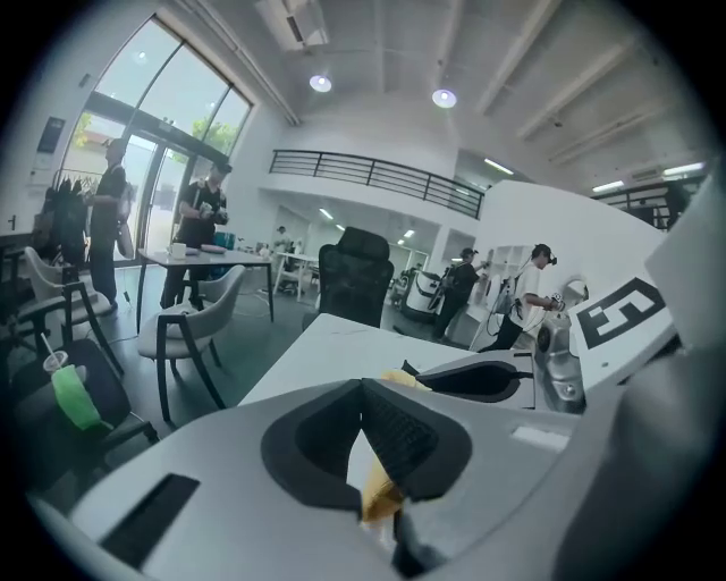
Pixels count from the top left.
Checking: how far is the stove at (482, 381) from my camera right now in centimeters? 12
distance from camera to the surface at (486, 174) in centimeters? 371
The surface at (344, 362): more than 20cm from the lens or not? yes
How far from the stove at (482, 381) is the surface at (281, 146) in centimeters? 632
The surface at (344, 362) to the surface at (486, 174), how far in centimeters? 609
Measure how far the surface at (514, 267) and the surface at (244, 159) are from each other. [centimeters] 605
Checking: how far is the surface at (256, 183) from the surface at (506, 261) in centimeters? 600
